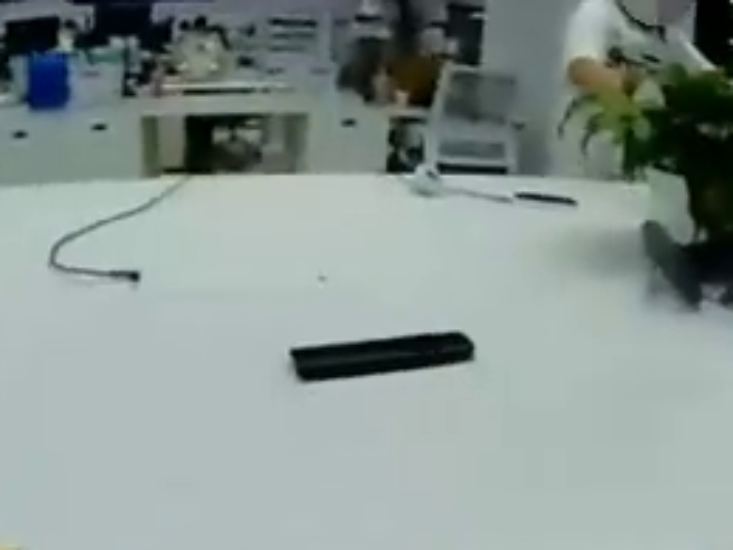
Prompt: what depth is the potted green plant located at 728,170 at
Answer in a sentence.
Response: From where the picture was taken, the potted green plant located at 728,170 is about 64.9 cm away.

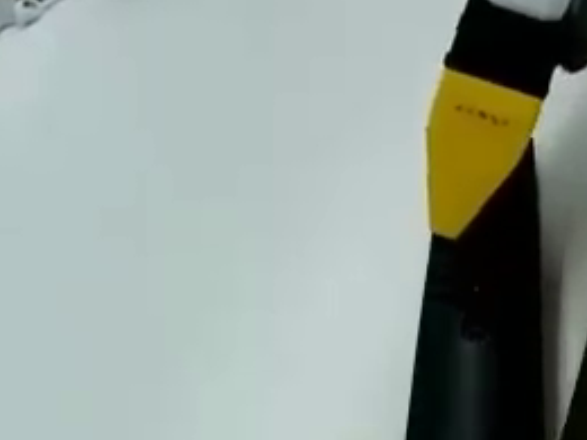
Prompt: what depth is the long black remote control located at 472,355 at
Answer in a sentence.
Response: From where the picture was taken, the long black remote control located at 472,355 is about 11.5 cm away.

